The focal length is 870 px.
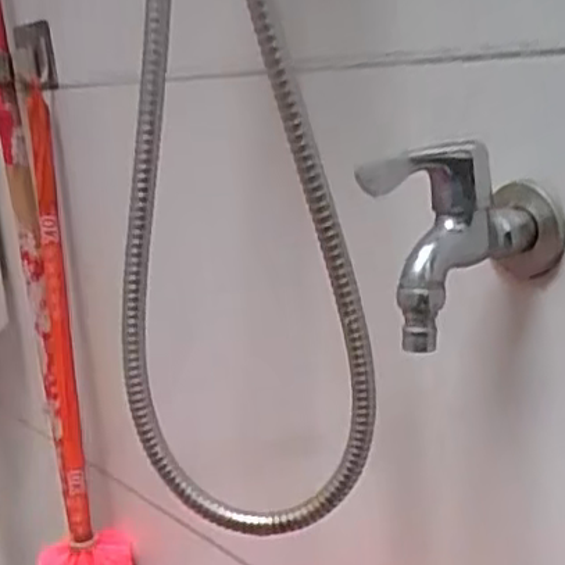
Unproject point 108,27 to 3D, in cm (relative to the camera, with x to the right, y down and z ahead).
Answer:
(-13.4, -19.8, 69.3)

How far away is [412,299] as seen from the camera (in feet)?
1.25

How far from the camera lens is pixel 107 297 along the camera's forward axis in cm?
103.6

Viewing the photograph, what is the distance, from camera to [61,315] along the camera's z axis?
84.1cm

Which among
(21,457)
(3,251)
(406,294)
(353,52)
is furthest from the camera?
(21,457)

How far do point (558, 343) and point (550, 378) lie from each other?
0.96 inches

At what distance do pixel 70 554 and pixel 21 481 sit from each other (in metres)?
0.30

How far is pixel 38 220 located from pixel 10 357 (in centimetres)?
37.1

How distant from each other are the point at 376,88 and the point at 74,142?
439 mm

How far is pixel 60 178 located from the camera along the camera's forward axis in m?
0.87

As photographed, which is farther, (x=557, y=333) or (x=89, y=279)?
(x=89, y=279)

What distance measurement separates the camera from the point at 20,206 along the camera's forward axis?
87.0cm

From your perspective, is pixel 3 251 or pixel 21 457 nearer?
pixel 3 251

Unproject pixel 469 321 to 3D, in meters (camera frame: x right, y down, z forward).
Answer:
(0.105, 0.022, 0.480)

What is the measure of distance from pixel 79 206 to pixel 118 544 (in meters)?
0.36

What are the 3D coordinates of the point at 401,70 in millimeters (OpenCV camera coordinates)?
(67, -118, 486)

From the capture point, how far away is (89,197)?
3.104ft

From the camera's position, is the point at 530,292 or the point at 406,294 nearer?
the point at 406,294

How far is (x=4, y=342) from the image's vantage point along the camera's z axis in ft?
3.76

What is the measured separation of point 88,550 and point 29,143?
1.327 feet

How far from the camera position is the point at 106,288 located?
104.2 centimetres

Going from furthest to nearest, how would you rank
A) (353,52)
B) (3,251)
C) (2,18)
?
(3,251)
(2,18)
(353,52)

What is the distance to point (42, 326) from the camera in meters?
0.88
